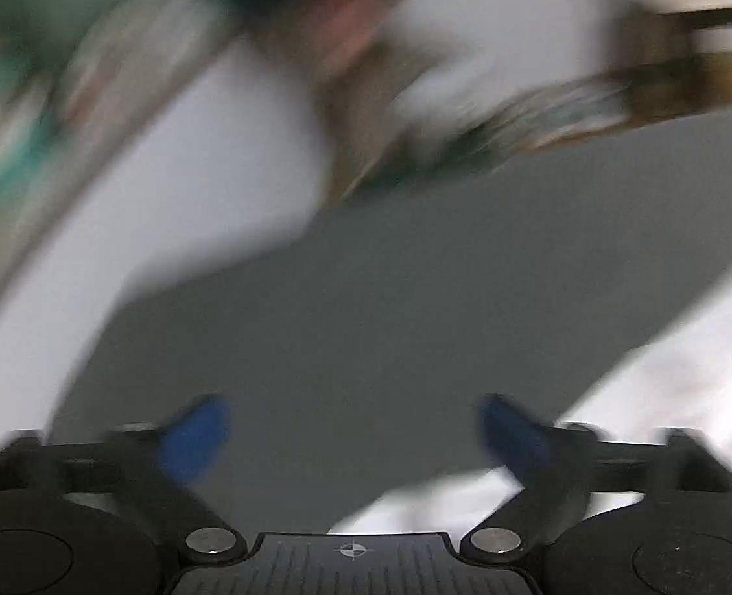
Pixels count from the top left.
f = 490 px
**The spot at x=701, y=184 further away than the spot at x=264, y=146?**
No.

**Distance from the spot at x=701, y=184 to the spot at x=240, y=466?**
roughly 373 mm

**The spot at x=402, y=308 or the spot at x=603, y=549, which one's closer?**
The spot at x=603, y=549 sits closer.

